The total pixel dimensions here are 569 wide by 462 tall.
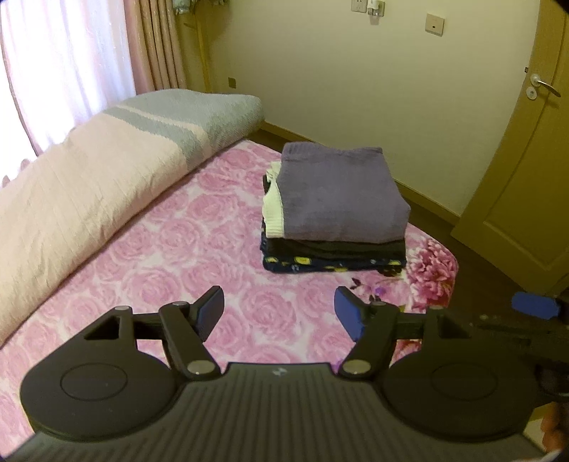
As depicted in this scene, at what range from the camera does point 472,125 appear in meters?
0.896

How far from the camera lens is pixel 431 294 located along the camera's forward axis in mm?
493

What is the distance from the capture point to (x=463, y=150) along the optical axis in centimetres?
99.2

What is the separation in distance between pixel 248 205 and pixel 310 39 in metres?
1.107

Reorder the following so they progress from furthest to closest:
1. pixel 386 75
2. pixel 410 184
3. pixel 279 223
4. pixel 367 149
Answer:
pixel 410 184 → pixel 386 75 → pixel 367 149 → pixel 279 223

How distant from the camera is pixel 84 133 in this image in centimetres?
79.4

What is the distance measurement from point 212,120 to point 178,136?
0.440ft

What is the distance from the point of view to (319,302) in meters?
0.489

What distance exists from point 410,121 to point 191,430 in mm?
1375

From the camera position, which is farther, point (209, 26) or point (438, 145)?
point (209, 26)

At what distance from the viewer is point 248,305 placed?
487 mm

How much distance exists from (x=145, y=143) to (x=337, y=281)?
644mm

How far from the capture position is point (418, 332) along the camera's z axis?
0.262ft

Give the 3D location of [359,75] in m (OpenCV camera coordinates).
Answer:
(0.400, -0.771, 1.149)

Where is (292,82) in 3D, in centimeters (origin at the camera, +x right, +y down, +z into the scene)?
(7.8, -85.8, 141.9)

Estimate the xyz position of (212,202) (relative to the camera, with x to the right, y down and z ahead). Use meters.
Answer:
(-0.173, -0.065, 0.676)

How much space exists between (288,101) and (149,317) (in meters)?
1.652

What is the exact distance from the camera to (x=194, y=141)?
0.735 meters

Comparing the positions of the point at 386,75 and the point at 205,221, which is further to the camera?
the point at 386,75

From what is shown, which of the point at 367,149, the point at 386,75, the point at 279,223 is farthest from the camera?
the point at 386,75

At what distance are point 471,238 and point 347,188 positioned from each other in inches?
40.95

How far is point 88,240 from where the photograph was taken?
0.531m

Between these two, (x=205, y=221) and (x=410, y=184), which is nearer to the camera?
(x=205, y=221)
